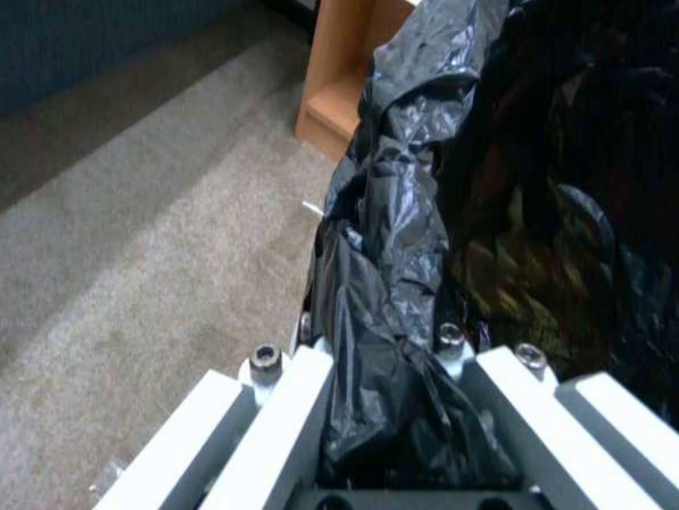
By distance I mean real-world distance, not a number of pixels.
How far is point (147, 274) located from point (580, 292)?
0.50 metres

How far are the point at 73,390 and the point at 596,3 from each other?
1.691 ft

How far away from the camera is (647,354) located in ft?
0.68

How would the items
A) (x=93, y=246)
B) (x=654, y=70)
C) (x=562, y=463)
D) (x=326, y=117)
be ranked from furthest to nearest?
1. (x=326, y=117)
2. (x=93, y=246)
3. (x=654, y=70)
4. (x=562, y=463)

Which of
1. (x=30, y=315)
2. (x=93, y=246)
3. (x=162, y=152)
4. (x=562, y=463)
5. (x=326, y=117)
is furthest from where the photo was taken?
(x=326, y=117)

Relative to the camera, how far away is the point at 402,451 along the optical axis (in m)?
0.08

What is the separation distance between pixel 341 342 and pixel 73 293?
19.68 inches

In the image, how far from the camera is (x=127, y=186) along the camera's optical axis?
572 mm

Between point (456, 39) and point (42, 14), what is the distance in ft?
1.64

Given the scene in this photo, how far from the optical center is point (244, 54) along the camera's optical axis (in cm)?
87.7

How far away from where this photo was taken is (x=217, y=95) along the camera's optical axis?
0.76m

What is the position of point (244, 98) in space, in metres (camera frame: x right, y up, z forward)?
(-0.205, 0.253, 0.787)

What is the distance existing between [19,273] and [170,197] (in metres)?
0.21

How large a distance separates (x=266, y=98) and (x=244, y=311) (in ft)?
1.41

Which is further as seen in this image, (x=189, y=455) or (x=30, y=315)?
(x=30, y=315)

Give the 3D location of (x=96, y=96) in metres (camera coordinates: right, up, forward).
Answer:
(-0.441, 0.215, 0.654)

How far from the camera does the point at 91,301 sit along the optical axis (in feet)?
1.51

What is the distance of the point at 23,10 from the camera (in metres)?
0.39

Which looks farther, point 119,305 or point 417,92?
point 119,305

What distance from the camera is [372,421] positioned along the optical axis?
82 millimetres

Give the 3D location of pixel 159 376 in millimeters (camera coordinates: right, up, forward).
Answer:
(-218, -109, 441)

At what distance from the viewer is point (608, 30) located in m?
0.17

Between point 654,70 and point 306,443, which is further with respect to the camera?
point 654,70
